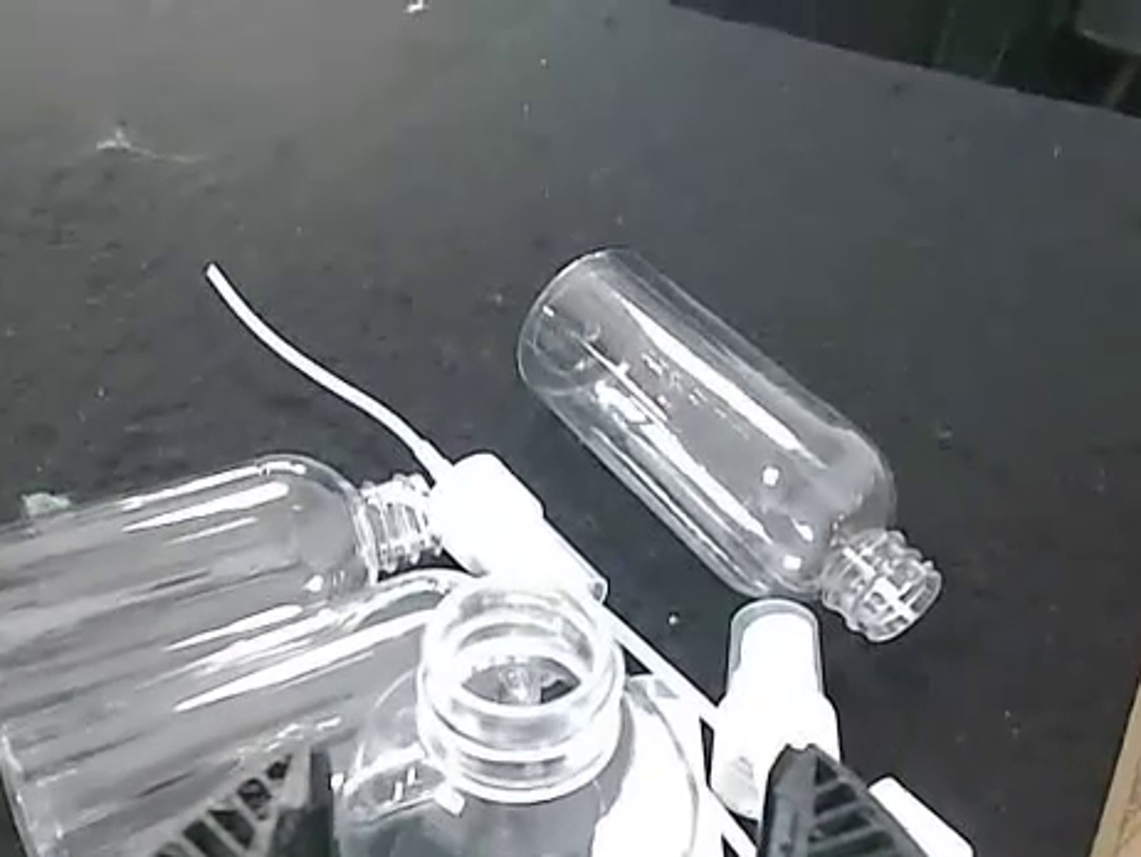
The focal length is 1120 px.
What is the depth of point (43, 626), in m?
0.21
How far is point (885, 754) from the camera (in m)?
0.21
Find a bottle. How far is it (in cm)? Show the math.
Position in the image: (754, 470)
Edge pixels: (556, 277), (910, 622)
Size in the image = sqrt((910 - 556)^2 + (622 - 277)^2) = 494 px
Actual size ≈ 11.0 cm
Distance from the camera = focal length * actual size / size in the image = 1120 * 11.0 / 494 = 24.9 cm
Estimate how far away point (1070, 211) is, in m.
0.31
